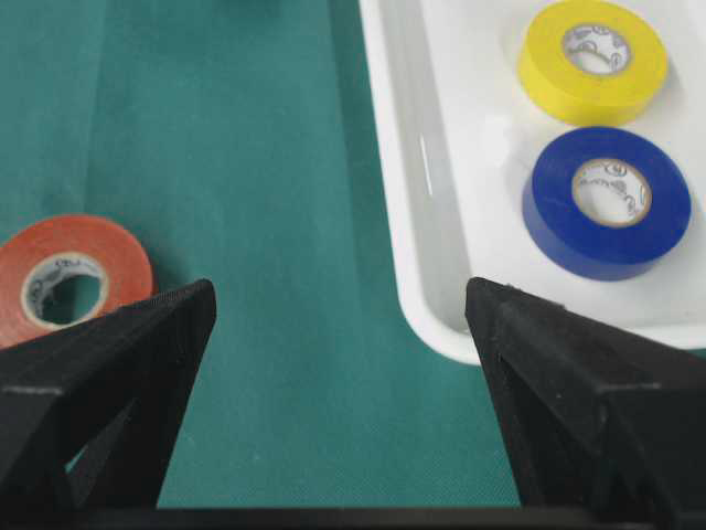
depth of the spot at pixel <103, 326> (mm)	118
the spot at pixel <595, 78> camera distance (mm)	363
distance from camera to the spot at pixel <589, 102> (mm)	357
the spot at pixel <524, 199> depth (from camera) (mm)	345
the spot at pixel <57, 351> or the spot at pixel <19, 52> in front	spot at pixel <57, 351>
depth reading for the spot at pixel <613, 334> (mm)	110
